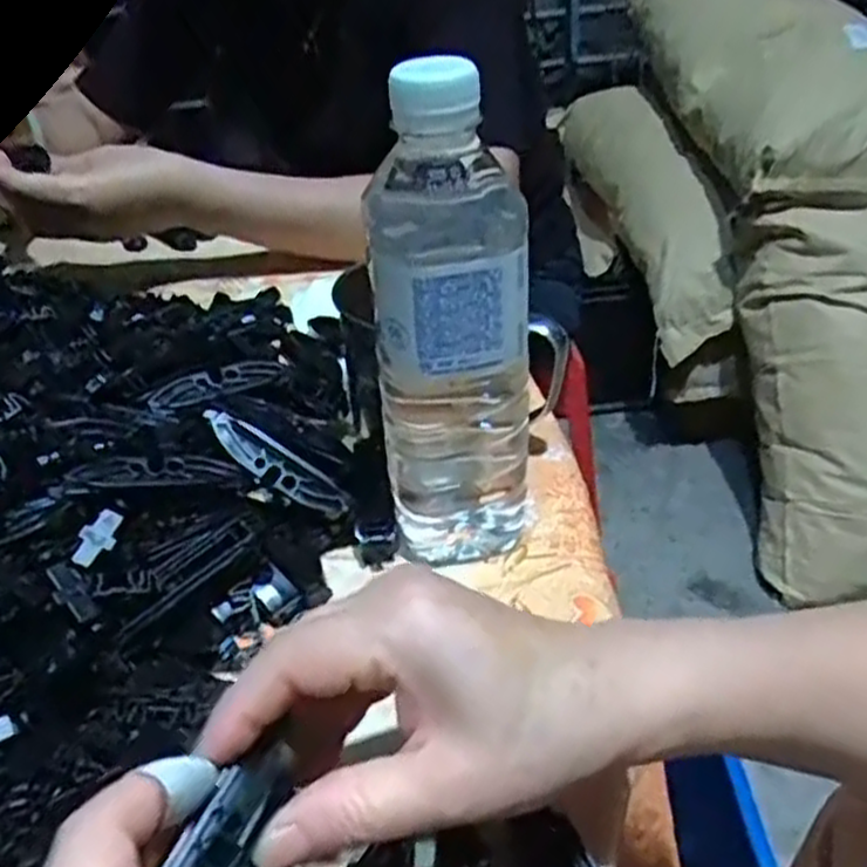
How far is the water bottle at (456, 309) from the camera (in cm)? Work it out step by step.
Opposite edges: (433, 54), (479, 558)
Actual span ≈ 20.3 cm
Span in the image = √((479 - 433)² + (558 - 54)²) = 506 px
Focal length ≈ 870 px
Distance from the camera = focal length · actual span / span in the image = 870 · 20.3 / 506 = 34.9 cm
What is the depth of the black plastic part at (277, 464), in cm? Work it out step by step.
Opposite edges: (203, 414), (347, 513)
Actual span ≈ 8.0 cm
Span in the image = √((347 - 203)² + (513 - 414)²) = 175 px
Distance from the camera = focal length · actual span / span in the image = 870 · 8.0 / 175 = 39.8 cm
